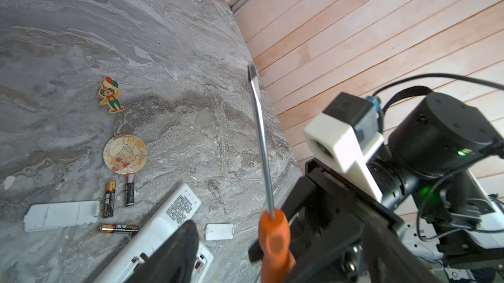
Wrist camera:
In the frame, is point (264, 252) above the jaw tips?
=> no
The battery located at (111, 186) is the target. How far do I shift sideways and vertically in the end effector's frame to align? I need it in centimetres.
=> left 22.6 centimetres, down 11.6 centimetres
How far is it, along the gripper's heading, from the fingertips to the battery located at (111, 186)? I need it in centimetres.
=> 14.5 centimetres
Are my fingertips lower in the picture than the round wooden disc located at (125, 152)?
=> yes
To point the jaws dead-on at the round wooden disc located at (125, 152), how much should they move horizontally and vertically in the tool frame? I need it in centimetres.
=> left 22.8 centimetres, down 9.5 centimetres
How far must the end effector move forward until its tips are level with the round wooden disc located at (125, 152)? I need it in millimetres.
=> 187 millimetres
